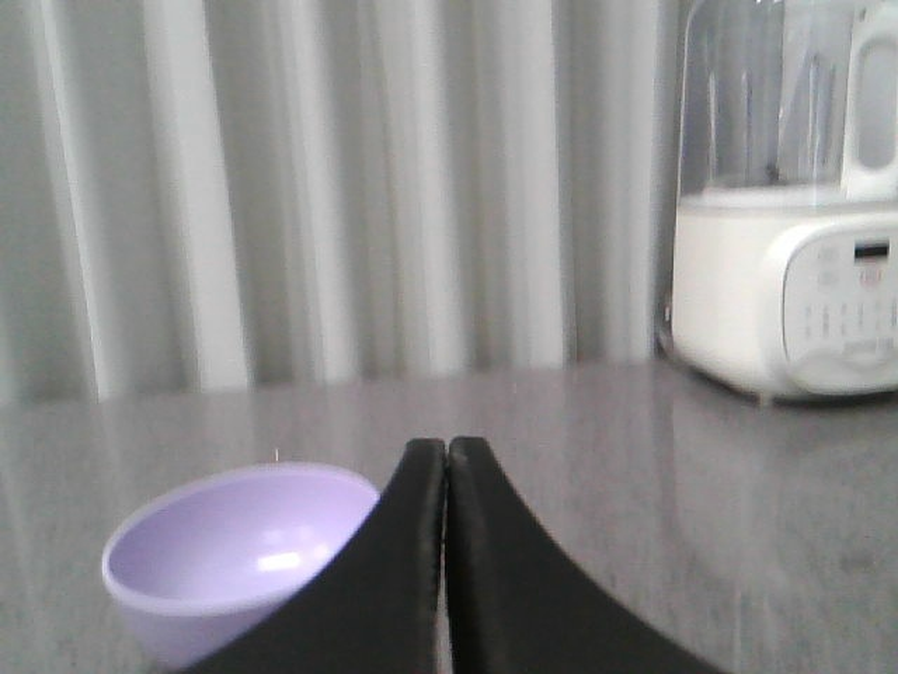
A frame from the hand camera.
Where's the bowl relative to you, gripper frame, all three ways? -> To bring the fingertips to the bowl, the gripper must move 13.1 cm to the left, 19.5 cm down and 21.2 cm forward.
